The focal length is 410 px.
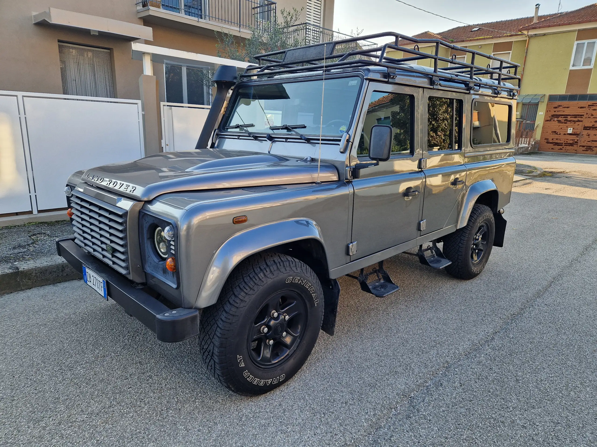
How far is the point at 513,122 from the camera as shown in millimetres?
5078

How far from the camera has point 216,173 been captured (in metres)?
2.67

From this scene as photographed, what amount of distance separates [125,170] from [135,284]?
2.71ft

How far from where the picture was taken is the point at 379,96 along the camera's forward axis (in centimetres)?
323

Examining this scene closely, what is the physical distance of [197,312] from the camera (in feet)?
7.29

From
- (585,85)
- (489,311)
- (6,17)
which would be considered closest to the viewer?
(489,311)

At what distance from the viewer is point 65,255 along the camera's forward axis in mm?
3143

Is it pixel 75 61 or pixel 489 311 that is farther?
pixel 75 61

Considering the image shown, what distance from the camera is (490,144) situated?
15.5 ft

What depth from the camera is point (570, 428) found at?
8.11 ft

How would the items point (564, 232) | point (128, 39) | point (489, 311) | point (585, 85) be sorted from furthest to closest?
point (585, 85) → point (128, 39) → point (564, 232) → point (489, 311)

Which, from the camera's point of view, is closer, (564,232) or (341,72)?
(341,72)

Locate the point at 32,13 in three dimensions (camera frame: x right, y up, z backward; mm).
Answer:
(-6162, 4869, -9406)

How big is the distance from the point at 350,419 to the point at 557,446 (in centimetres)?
119

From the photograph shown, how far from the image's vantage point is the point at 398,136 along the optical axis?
350cm

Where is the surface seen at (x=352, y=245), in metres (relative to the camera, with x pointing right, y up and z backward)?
(0.42, -0.17, -3.11)

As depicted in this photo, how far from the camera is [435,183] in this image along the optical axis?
12.5ft

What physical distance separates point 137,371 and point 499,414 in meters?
2.46

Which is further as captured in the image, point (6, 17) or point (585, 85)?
point (585, 85)

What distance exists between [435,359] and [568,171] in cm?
1566

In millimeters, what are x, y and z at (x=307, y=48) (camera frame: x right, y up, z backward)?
(86, 1591, -3678)

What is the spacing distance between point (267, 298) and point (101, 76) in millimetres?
10683

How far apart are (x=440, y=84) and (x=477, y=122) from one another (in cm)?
89
